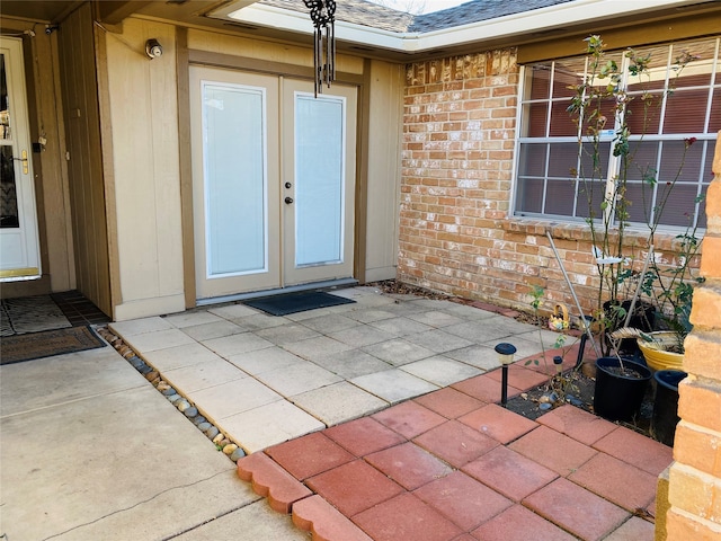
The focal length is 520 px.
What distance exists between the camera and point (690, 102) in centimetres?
388

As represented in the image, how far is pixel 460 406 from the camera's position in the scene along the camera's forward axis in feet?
9.66

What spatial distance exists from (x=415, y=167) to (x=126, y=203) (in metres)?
3.00

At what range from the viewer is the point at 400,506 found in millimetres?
2070

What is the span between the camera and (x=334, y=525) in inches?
76.5

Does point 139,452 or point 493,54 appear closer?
point 139,452

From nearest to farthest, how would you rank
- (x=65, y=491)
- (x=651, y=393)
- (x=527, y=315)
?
(x=65, y=491)
(x=651, y=393)
(x=527, y=315)

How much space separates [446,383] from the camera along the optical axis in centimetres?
325

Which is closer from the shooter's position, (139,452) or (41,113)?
(139,452)

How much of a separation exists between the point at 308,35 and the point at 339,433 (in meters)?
3.59

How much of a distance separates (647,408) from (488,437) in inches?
40.9

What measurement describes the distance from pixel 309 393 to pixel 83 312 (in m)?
2.67

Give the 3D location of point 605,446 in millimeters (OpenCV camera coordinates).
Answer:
(1177, 847, 2521)

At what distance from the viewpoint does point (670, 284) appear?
367 cm

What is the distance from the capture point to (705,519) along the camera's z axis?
41.1 inches

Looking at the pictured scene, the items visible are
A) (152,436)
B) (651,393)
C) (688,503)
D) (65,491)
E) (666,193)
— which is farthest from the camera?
(666,193)

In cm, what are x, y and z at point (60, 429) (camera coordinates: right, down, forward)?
(-152, 81, 265)

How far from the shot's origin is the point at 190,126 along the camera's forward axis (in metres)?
4.55

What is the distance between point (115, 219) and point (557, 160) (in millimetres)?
3807

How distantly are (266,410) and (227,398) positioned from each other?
0.95ft

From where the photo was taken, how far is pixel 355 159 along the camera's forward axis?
5730mm

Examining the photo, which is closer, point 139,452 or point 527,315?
point 139,452

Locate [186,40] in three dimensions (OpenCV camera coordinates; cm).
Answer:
(-145, -193, 439)
